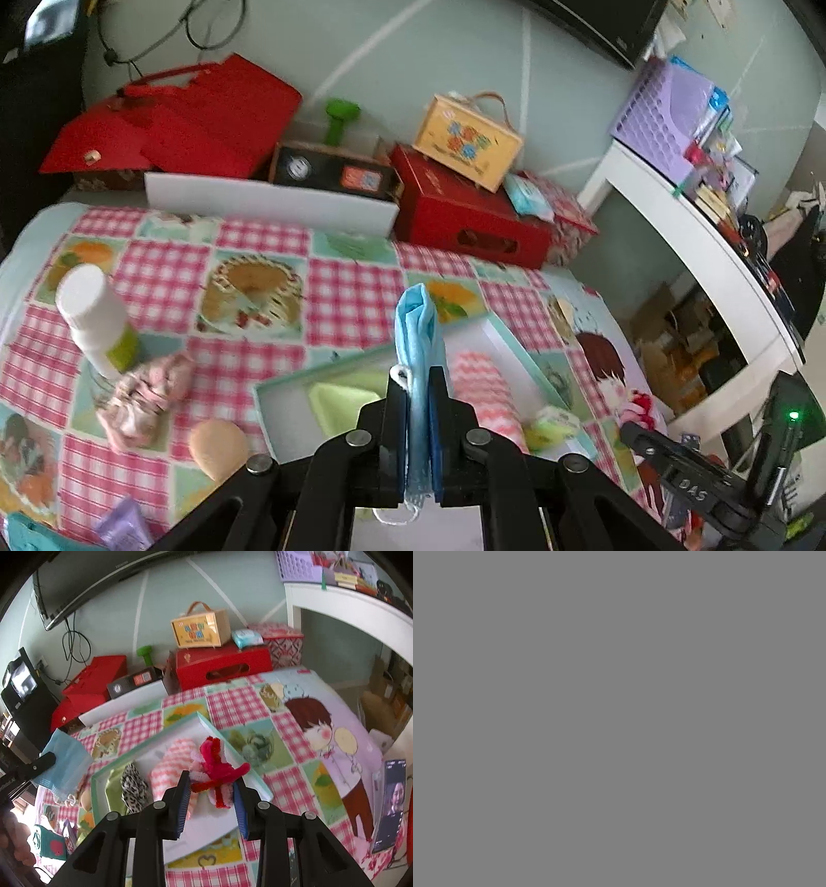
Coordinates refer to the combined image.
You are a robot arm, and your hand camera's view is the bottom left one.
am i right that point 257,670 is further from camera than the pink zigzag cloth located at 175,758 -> Yes
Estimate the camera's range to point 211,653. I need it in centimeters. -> Approx. 51.3 cm
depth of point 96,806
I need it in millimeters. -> Approx. 239 mm
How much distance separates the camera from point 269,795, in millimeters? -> Approx. 203 mm
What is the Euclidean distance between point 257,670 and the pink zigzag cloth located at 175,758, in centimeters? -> Approx. 42.8 cm
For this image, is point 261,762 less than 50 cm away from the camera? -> Yes
